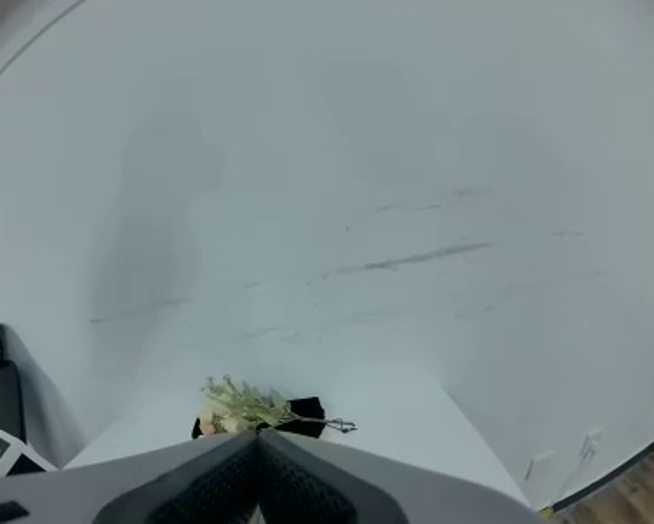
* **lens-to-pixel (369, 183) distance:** 55 centimetres
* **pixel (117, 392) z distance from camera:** 53 centimetres
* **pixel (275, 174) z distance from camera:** 54 centimetres
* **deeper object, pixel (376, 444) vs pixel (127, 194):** Pixel (127, 194)
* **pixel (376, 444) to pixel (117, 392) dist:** 70 centimetres
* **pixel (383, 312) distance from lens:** 56 centimetres
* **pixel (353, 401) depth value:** 57 centimetres
